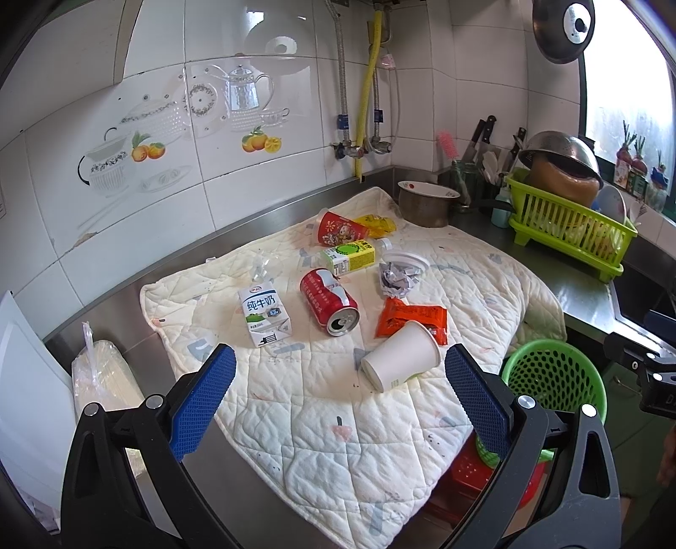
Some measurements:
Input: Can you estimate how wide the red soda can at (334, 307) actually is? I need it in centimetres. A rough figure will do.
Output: 6 cm
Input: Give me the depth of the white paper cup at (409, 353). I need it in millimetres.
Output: 297 mm
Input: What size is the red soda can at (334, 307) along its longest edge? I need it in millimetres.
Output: 117 mm
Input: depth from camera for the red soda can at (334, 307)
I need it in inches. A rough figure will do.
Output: 15 in
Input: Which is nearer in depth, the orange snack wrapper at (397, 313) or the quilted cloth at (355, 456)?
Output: the quilted cloth
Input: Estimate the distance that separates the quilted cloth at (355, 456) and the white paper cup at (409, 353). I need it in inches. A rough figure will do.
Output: 6 in
